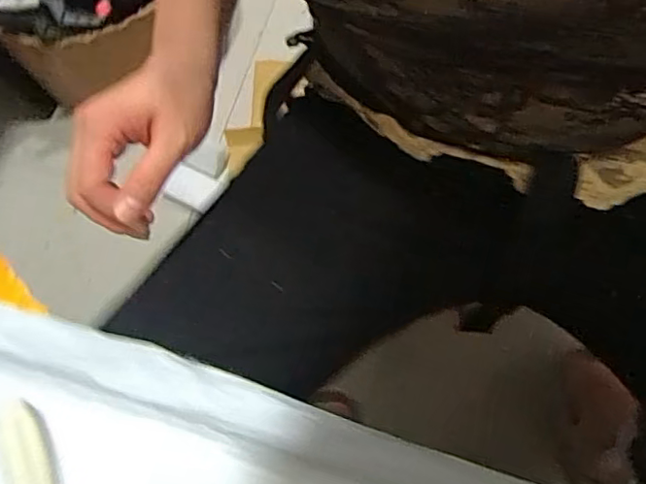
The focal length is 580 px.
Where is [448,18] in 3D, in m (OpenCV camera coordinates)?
(0.053, -0.095, 0.249)

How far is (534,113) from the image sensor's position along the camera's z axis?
30.0 cm

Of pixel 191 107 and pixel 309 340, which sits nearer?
pixel 191 107

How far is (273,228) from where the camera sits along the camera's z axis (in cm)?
47.2

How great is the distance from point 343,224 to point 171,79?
181mm

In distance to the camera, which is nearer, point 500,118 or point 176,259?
point 500,118

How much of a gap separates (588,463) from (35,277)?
3.101 ft

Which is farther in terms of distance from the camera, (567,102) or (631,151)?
(631,151)

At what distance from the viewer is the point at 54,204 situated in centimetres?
111.1

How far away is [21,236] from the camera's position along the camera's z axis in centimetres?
109.4

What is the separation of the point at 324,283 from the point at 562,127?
0.228 meters

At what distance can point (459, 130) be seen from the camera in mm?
328

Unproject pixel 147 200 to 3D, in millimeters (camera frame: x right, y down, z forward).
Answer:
(-109, -26, 365)

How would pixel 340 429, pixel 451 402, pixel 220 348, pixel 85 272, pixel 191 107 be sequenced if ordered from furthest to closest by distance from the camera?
pixel 85 272, pixel 451 402, pixel 220 348, pixel 191 107, pixel 340 429

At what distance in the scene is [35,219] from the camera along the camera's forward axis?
1111mm

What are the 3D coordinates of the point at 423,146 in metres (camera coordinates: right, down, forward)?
(0.068, -0.064, 0.394)

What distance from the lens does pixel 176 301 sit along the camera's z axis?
0.429m

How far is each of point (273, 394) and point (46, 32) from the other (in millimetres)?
770

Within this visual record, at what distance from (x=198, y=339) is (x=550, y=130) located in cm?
27.8

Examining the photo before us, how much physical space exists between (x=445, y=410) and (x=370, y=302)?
1.731 feet

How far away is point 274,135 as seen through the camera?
1.587 ft

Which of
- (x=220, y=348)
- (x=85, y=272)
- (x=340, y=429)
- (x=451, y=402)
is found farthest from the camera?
(x=85, y=272)

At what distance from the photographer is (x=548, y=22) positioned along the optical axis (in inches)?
9.18
